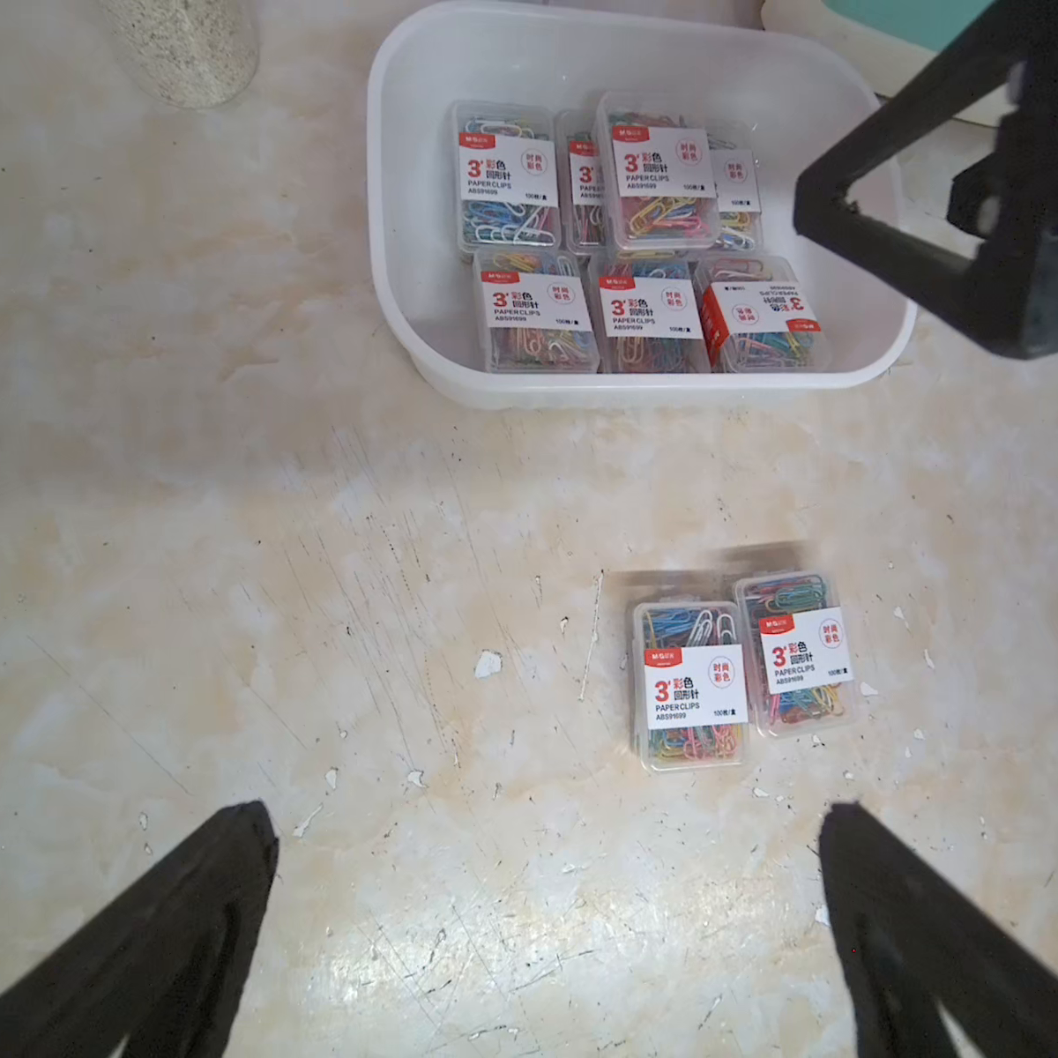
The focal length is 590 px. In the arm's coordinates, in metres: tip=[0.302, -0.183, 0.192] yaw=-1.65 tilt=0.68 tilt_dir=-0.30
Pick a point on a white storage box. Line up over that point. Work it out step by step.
White storage box: pixel (540, 56)
Going straight down, the gripper lands at: (461, 711)
Offset right in the picture ~ 0.028 m
Offset up in the picture ~ 0.275 m
Picture right, in the arm's axes = (cos(yaw), sin(yaw)) = (cos(-1.65), sin(-1.65)) = (-0.079, -0.997)
Picture up, in the arm's axes = (-sin(yaw), cos(yaw)) = (0.997, -0.079)
Move = offset right * picture right + offset up * picture up = 0.028 * (-0.079, -0.997) + 0.275 * (0.997, -0.079) = (0.272, -0.050) m
New position = tip + move = (0.302, -0.183) + (0.272, -0.050) = (0.574, -0.233) m
Distance to move = sqrt(0.272**2 + (-0.050)**2) = 0.277 m
Lined up to begin with (within 0.02 m)? 0.277 >= 0.02, so no
